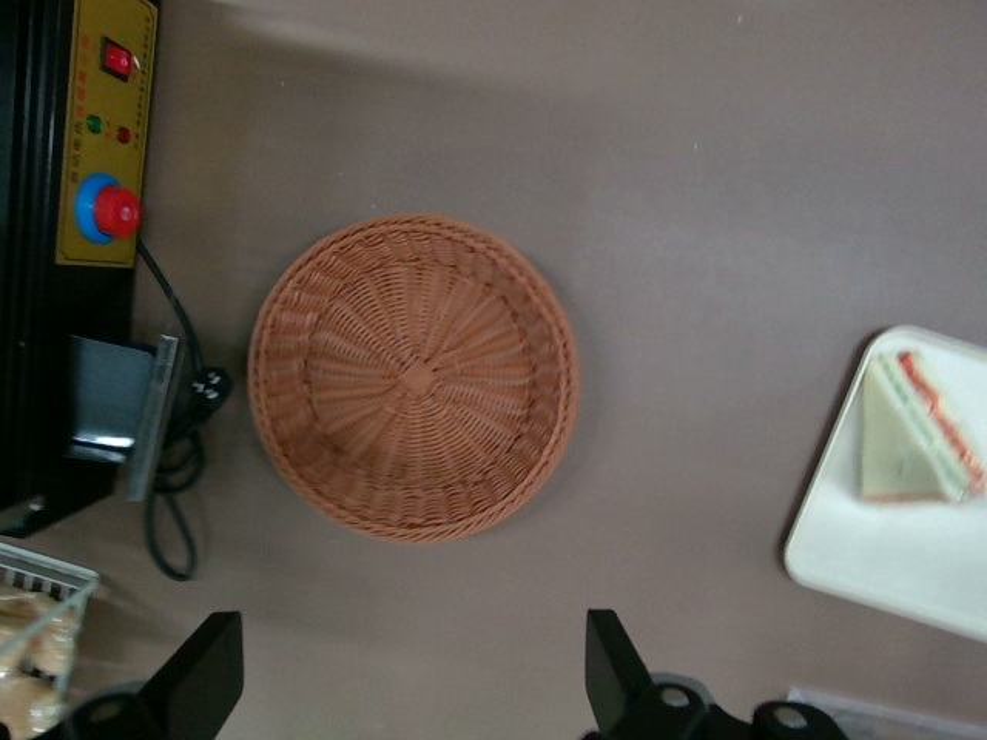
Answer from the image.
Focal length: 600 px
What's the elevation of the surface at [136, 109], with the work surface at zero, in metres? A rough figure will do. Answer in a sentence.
Relative to the work surface, the height of the surface at [136, 109] is 0.04 meters.
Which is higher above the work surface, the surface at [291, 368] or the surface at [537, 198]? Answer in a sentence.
Of the surface at [291, 368] and the surface at [537, 198], the surface at [291, 368] is higher.
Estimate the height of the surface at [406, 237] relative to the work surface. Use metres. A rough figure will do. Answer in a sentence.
Measured up from the work surface, the surface at [406, 237] is at 0.04 meters.
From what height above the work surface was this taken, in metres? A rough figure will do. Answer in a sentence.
The lens's height over the work surface is 0.57 meters.
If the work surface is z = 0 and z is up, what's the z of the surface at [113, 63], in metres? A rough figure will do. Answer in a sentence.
Measured up from the work surface, the surface at [113, 63] is at 0.07 meters.
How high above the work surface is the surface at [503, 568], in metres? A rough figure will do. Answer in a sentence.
Measured up from the work surface, the surface at [503, 568] is at 0.00 meters.
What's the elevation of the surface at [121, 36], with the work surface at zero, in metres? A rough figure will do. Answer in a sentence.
Measured up from the work surface, the surface at [121, 36] is at 0.06 meters.
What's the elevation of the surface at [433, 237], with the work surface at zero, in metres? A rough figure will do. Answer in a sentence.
Relative to the work surface, the height of the surface at [433, 237] is 0.04 meters.
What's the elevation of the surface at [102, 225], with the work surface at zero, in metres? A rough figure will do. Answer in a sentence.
Measured up from the work surface, the surface at [102, 225] is at 0.08 meters.
